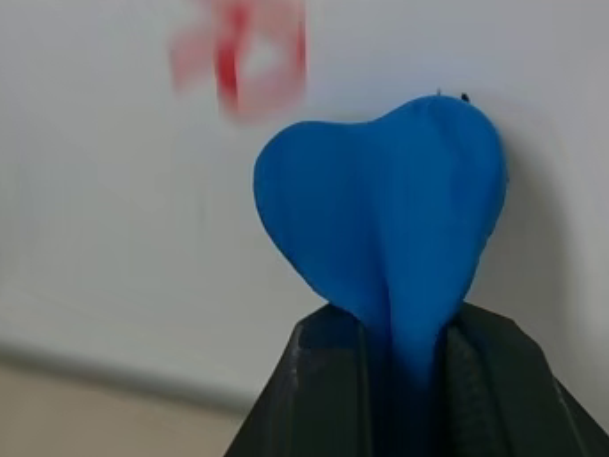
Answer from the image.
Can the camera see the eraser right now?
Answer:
Yes
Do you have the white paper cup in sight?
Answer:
No
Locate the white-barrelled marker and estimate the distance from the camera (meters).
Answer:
White-barrelled marker not found
